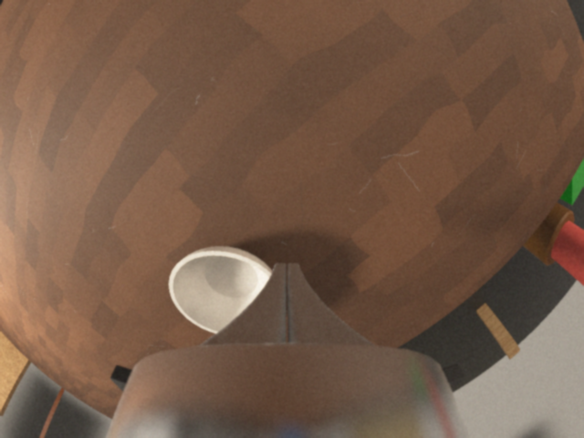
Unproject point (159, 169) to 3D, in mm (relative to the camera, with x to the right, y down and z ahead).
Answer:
(-92, -35, 143)

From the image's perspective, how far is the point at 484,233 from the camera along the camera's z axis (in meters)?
0.179

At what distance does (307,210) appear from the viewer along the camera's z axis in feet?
0.530

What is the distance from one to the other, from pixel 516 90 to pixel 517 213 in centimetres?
13.0

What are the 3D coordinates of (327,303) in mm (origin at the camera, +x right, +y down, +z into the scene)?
(32, 76, 201)

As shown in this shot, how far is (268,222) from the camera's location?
16.4 cm

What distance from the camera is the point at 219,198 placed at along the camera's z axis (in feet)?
0.508

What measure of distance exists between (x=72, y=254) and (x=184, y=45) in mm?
230

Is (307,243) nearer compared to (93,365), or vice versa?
(307,243)

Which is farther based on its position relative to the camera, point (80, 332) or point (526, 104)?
point (80, 332)

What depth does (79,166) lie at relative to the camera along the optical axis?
135 mm

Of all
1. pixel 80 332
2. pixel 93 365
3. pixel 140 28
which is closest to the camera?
pixel 140 28

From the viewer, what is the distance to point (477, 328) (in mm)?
1574

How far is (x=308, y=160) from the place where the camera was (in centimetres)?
14.7

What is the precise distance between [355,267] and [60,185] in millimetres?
277

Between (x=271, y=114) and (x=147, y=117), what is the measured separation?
0.279ft

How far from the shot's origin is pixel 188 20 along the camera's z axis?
0.332ft

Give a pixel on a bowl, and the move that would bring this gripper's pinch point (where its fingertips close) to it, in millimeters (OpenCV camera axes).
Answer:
(216,285), offset (-60, 29, 74)
